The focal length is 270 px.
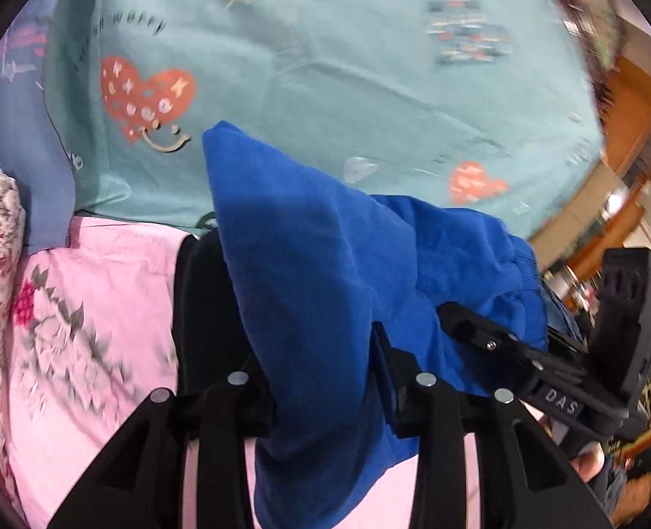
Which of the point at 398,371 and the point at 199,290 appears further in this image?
the point at 199,290

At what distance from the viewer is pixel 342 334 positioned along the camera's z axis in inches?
3.60

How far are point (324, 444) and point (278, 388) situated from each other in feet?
0.095

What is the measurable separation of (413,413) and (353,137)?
0.364m

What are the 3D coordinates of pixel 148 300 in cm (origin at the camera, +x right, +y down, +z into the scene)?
(-23.9, 4.9, 30.0)

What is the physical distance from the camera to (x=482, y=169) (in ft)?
1.453

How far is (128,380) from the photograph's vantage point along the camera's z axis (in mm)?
242

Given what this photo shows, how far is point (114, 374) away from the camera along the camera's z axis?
0.233 meters

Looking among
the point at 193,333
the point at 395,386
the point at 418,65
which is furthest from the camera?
the point at 418,65

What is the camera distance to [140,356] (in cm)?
26.6

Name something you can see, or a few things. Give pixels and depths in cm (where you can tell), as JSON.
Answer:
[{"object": "blue pants", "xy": [313, 255], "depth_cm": 9.3}, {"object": "bed", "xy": [374, 74], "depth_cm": 27.4}, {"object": "pink floral cover", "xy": [93, 298]}]

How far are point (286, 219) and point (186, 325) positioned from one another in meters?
0.160

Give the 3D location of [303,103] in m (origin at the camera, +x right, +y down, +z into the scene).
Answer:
(-0.028, -0.204, 0.293)

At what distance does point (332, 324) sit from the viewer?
0.091m

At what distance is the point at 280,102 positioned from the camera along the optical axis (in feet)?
0.934

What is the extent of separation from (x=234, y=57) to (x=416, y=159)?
1.053 ft

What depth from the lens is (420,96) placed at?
310 mm

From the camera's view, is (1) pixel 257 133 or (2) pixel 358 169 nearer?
(1) pixel 257 133
